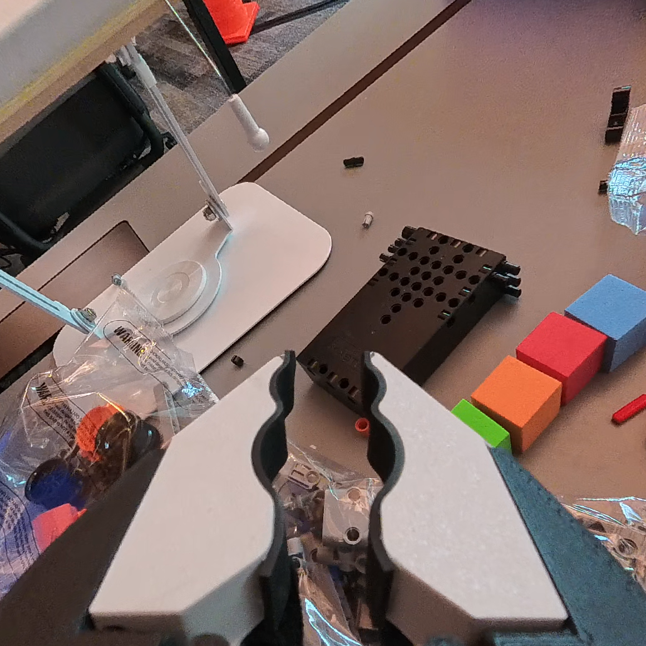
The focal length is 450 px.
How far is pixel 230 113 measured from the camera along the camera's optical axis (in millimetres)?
539

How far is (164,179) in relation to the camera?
0.512 meters

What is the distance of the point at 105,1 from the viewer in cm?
22.5

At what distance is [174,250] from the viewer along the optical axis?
0.404 metres

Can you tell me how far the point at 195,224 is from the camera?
41.5 centimetres

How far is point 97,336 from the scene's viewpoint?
0.313 m

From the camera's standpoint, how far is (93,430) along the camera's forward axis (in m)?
0.275

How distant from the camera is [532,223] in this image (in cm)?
26.9

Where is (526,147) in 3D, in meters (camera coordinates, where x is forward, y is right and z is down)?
(0.311, 0.131, -0.106)

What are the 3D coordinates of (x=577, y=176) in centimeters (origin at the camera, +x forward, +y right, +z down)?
(27.8, 14.8, -8.0)

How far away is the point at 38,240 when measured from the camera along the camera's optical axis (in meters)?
1.295
